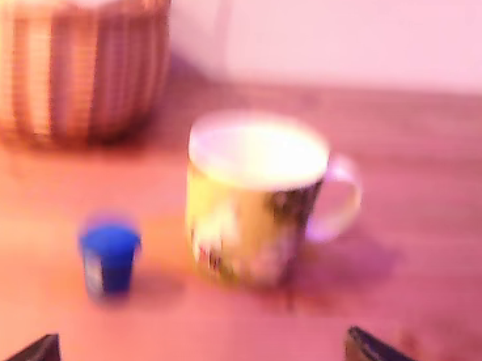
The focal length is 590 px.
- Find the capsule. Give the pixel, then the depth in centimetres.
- (109, 258), 31.4cm
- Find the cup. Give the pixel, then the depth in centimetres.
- (256, 198), 31.9cm
